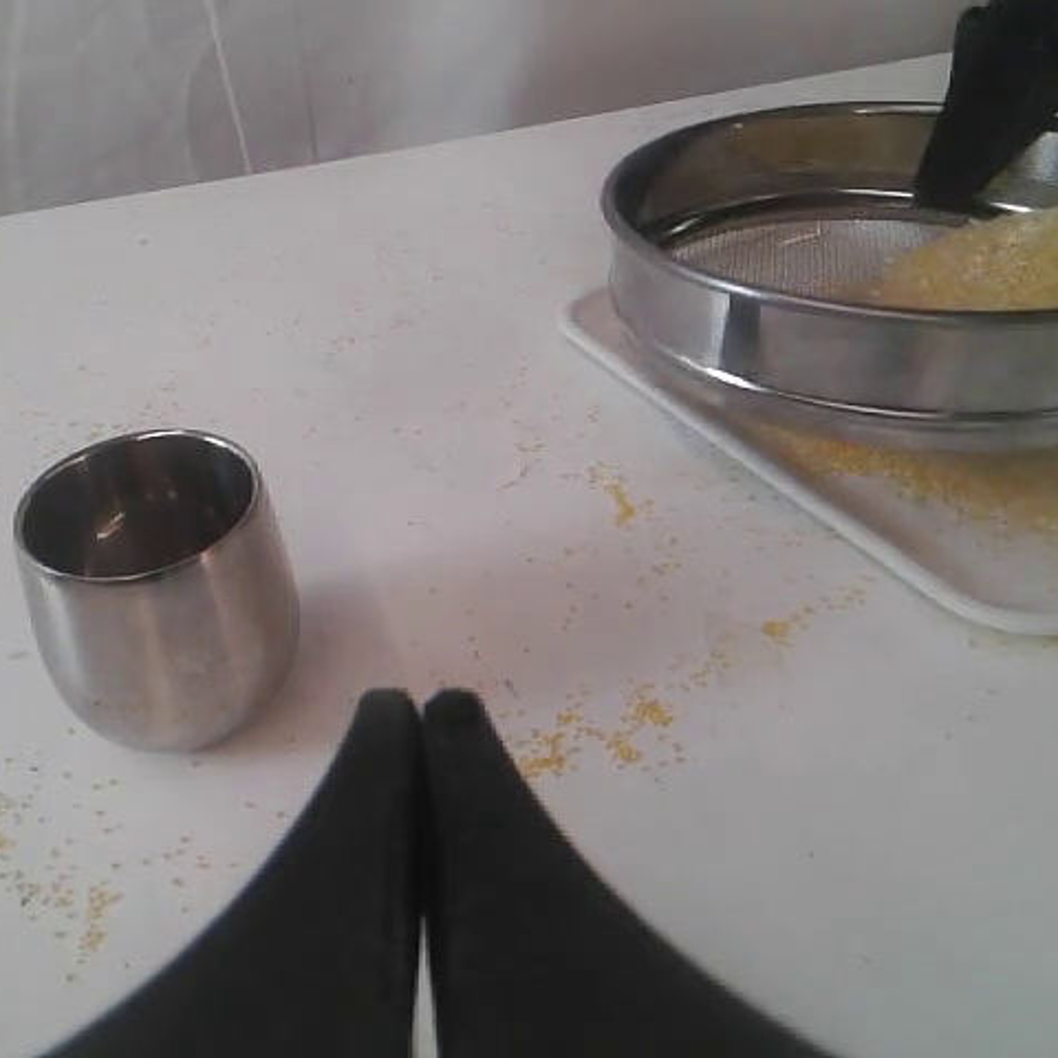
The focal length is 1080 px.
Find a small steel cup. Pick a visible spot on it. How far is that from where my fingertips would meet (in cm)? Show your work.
Where the fingertips would meet: pixel (418, 770), depth ~ 12.0 cm
Small steel cup: pixel (210, 649), depth ~ 28.1 cm
Forward = object depth - fingertip depth = 28.1 - 12.0 = 16.1 cm
Right of the fingertips ~ -5.2 cm
Down from the fingertips ~ 1.2 cm
Distance = sqrt(forward**2 + right**2 + down**2) = sqrt(16.1**2 + (-5.2)**2 + 1.2**2) = 17.0 cm
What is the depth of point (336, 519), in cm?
39.5
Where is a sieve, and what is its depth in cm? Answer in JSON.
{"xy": [752, 221], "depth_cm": 52.1}
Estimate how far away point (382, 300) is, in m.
0.538
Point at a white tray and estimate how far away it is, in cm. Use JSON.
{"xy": [1003, 538], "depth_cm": 36.7}
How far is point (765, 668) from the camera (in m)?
0.324
